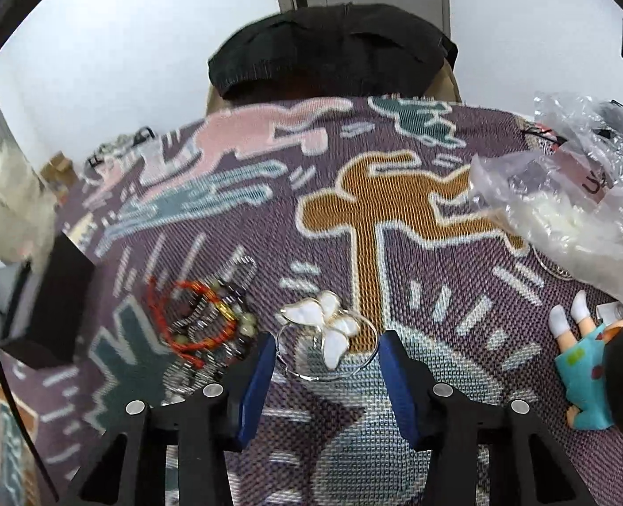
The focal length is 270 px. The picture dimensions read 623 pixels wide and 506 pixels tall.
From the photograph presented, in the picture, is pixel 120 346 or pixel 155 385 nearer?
pixel 155 385

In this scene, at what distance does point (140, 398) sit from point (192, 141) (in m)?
0.325

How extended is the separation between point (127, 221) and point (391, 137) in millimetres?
311

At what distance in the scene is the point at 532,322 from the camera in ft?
0.393

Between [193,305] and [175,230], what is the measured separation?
9.3 centimetres

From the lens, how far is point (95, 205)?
13.09 inches

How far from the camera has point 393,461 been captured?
9.6cm

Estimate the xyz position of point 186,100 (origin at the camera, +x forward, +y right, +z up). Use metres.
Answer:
(1.380, -0.782, 0.956)

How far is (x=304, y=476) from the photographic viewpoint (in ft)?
0.322

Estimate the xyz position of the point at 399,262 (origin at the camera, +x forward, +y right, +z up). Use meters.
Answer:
(0.165, 0.055, -0.006)

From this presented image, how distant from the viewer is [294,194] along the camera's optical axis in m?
0.227

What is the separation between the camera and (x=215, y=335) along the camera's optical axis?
157 millimetres

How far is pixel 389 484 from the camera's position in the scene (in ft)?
0.290

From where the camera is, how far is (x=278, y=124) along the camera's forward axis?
12.38 inches

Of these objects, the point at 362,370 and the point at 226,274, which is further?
the point at 226,274

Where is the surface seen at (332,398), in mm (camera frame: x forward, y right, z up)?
(123, 10, -73)

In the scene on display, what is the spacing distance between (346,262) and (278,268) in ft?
0.147

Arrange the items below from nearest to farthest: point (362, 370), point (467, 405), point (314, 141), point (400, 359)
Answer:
1. point (467, 405)
2. point (400, 359)
3. point (362, 370)
4. point (314, 141)

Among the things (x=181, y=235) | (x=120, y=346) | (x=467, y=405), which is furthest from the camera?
(x=181, y=235)

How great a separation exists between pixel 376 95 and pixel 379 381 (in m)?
0.443

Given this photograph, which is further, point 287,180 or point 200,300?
point 287,180

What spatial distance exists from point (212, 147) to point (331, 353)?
11.78 inches

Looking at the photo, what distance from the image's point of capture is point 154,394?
0.447ft
